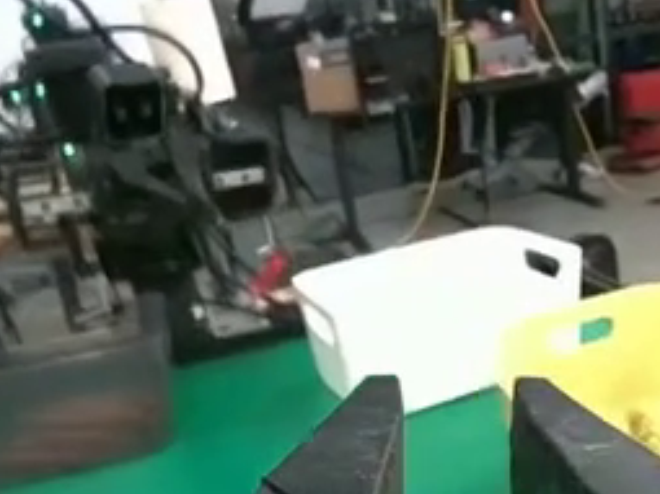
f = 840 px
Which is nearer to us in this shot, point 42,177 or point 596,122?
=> Point 42,177
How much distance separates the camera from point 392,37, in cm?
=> 393.3 cm
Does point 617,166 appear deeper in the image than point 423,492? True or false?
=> True
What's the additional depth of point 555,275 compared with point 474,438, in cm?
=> 12.2 cm
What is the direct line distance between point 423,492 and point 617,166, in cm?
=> 490.0 cm
